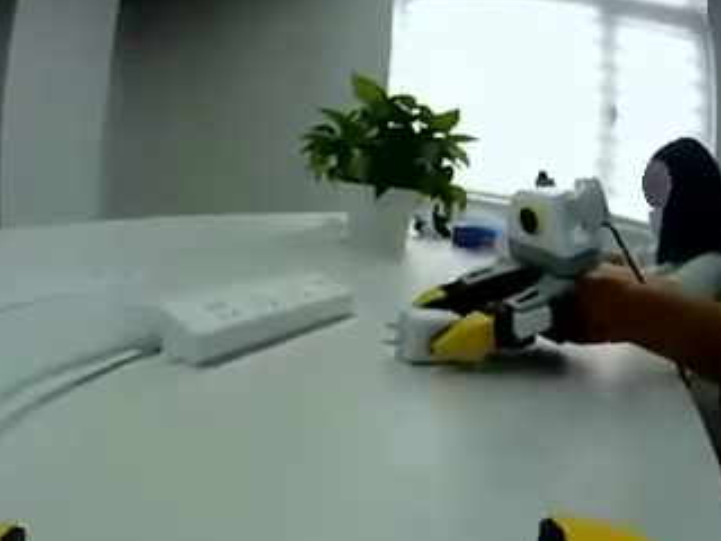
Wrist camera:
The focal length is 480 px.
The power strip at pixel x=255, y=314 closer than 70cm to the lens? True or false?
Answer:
True.
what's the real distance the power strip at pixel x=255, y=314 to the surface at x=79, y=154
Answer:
That's roughly 3037mm.
